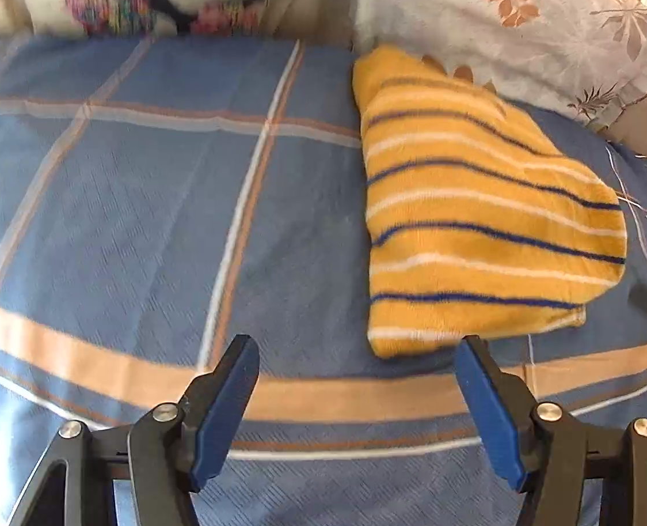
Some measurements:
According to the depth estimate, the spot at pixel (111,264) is 9.9 in from the camera.
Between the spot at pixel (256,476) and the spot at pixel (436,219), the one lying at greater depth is the spot at pixel (436,219).
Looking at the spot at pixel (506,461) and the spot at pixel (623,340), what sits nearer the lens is the spot at pixel (506,461).
